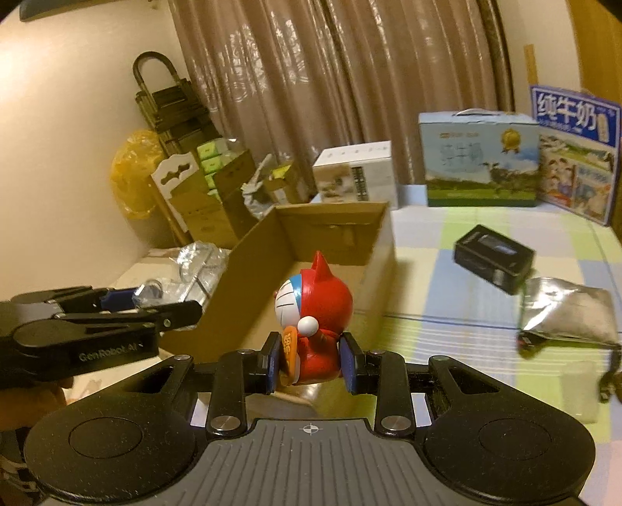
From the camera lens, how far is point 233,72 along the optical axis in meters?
1.480

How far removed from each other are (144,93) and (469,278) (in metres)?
1.933

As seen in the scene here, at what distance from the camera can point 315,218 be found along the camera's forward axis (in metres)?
0.503

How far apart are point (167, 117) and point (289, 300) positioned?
190.1cm

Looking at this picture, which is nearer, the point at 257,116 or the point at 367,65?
the point at 367,65

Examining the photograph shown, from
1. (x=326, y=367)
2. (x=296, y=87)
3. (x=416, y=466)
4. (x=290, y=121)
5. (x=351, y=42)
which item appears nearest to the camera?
(x=416, y=466)

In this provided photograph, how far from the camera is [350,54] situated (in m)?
1.168

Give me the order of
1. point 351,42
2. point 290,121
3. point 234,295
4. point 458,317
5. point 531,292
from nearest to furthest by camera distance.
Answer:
point 531,292 → point 458,317 → point 234,295 → point 351,42 → point 290,121

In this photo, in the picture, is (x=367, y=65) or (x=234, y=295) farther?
(x=367, y=65)

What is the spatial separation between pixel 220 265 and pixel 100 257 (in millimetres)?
1525

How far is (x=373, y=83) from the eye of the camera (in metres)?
1.283

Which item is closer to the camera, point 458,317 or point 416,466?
point 416,466

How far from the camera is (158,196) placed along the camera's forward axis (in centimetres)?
130.6

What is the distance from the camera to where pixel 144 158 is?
1.277 m

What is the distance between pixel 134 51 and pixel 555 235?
2240 mm

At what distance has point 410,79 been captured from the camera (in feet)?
3.916

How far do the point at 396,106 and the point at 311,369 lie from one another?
154.9 centimetres

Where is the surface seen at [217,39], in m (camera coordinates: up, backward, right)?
(1.468, -1.352, -0.584)

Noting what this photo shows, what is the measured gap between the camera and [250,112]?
163.2cm

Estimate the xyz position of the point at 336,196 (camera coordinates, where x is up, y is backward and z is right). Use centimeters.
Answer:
(17.3, -67.5, 6.4)

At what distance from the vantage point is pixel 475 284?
420 millimetres

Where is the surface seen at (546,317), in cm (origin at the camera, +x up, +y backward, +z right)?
(-6.3, -28.4, 31.1)

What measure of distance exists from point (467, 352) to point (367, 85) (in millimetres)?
1431
